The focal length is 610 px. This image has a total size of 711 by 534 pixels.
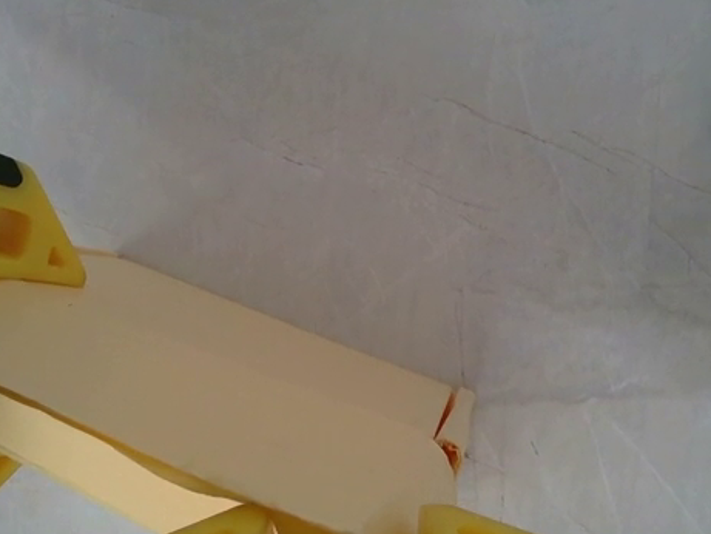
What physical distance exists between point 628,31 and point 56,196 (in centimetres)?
23.0

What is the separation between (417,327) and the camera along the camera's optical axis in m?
0.22

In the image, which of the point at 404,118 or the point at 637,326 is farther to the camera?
the point at 404,118

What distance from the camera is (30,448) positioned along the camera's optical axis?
114 mm

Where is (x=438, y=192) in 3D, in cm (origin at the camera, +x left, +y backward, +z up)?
(-3.0, -22.3, 2.7)

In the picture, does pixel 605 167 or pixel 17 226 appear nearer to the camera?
pixel 17 226

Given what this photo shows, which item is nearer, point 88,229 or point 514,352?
point 514,352

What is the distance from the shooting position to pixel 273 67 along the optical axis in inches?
9.52

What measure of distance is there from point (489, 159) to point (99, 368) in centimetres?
15.5

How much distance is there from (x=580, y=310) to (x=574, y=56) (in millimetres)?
90

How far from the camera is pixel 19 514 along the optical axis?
0.24 meters

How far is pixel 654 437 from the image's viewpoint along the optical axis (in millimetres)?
199

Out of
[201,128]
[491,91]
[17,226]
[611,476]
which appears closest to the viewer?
[17,226]

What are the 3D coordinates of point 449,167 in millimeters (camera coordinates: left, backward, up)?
(-34, -224, 36)

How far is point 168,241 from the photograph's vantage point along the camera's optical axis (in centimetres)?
24.2

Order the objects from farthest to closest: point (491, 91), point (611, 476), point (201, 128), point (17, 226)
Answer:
point (201, 128) → point (491, 91) → point (611, 476) → point (17, 226)

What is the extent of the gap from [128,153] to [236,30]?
0.218ft

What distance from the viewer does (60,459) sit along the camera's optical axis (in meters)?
0.11

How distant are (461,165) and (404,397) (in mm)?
86

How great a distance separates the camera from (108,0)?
0.855 feet

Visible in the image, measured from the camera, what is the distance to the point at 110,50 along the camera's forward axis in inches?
10.14

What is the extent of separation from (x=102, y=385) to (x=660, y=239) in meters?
0.18

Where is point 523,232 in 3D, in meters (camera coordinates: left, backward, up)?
(-0.059, -0.216, 0.012)
